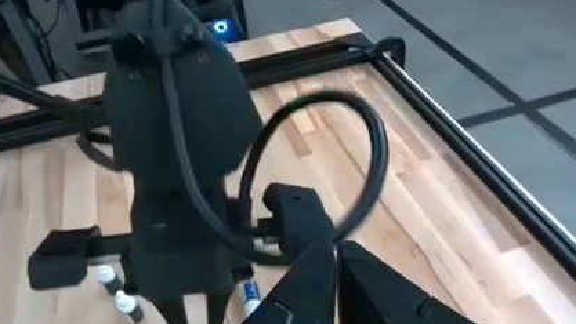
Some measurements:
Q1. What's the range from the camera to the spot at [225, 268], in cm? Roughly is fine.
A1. 23

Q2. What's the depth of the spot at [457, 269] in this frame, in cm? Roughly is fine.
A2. 48

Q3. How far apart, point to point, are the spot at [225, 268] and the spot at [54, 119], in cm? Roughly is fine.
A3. 64

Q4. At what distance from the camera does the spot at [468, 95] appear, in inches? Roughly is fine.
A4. 86

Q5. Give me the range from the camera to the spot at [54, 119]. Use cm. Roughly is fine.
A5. 75

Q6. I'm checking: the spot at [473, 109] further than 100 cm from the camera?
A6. Yes.

